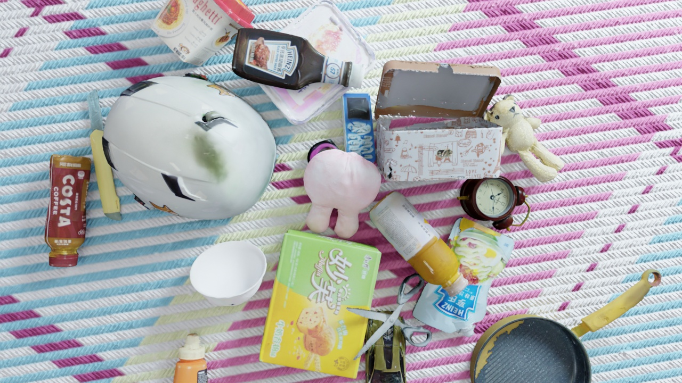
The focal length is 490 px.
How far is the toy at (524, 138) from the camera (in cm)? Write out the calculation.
Edges: (492, 105), (557, 174)
Real size ~ 15.6 cm
Size in pixels = sqrt((557 - 492)**2 + (174 - 105)**2) = 95 px
Depth = focal length * real size / size in pixels = 490 * 15.6 / 95 = 80.5 cm
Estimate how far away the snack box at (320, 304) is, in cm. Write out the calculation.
Edges: (333, 237), (307, 370)
Real size ~ 21.7 cm
Size in pixels = sqrt((333 - 307)**2 + (370 - 237)**2) = 136 px
Depth = focal length * real size / size in pixels = 490 * 21.7 / 136 = 78.2 cm
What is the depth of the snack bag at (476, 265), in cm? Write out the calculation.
Edges: (485, 226), (439, 330)
Real size ~ 18.9 cm
Size in pixels = sqrt((485 - 439)**2 + (330 - 226)**2) = 114 px
Depth = focal length * real size / size in pixels = 490 * 18.9 / 114 = 81.2 cm
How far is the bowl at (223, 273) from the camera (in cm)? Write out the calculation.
Edges: (189, 272), (265, 272)
Real size ~ 12.1 cm
Size in pixels = 265 - 189 = 76 px
Depth = focal length * real size / size in pixels = 490 * 12.1 / 76 = 78.0 cm
